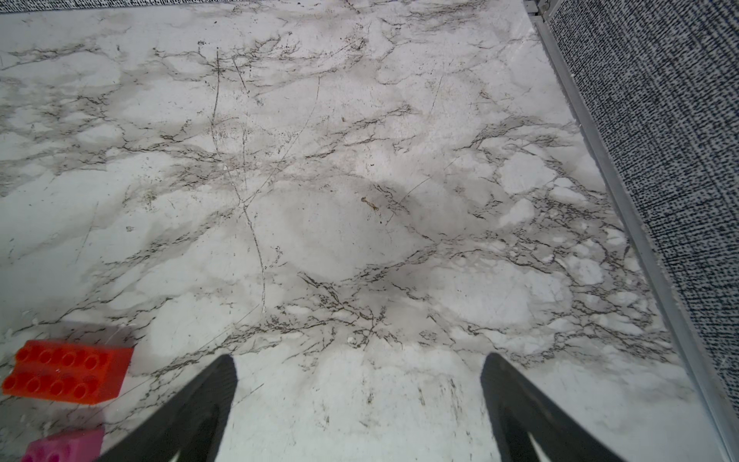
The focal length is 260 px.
### Should the gripper move to the right or to the left in order to line up with the pink brick at (x=70, y=446)?
a) left
b) right
a) left

### Holding the gripper in place, would the long red lego brick at (x=60, y=371) need a rightward shift to come in line with it?
a) Yes
b) No
a) Yes

### vertically in the picture, does the long red lego brick at (x=60, y=371) go down or up to reach the pink brick at (x=70, y=446)?
a) down
b) up
a) down

### Will the fingertips go beyond the long red lego brick at (x=60, y=371) if the gripper is pushed forward 0.091 m?
a) Yes
b) No
a) Yes

